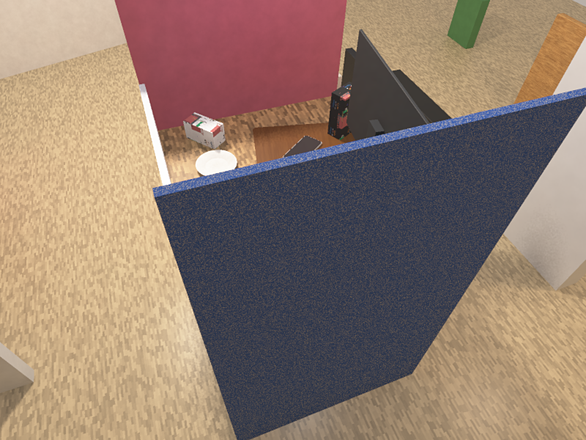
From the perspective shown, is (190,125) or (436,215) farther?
(190,125)

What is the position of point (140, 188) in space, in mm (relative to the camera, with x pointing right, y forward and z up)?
(-996, 2648, 208)

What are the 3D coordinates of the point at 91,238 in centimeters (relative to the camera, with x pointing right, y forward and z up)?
(-117.7, 236.8, -10.9)

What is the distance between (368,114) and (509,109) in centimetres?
52.3

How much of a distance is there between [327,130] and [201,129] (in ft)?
1.553

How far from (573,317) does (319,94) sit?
1.726 metres

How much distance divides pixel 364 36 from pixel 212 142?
24.98 inches

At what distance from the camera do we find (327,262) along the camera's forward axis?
2.890 feet

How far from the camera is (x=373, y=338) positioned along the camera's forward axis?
4.402 ft

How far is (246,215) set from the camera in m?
0.675

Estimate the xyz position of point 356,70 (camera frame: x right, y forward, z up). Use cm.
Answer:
(19.8, 126.9, 46.6)

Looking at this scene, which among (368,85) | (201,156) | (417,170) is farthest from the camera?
(201,156)

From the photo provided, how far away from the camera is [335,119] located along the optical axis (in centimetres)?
149.4

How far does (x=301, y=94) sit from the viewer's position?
1.808 m

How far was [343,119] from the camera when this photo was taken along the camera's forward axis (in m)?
1.467

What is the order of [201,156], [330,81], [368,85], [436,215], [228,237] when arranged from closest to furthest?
[228,237] → [436,215] → [368,85] → [201,156] → [330,81]

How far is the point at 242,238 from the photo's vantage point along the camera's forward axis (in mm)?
715

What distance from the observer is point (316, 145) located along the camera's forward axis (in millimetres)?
1503

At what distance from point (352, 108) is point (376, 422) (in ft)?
4.308

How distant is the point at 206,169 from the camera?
1.411 m

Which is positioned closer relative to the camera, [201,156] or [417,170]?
[417,170]

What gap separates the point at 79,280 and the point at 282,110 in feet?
4.737
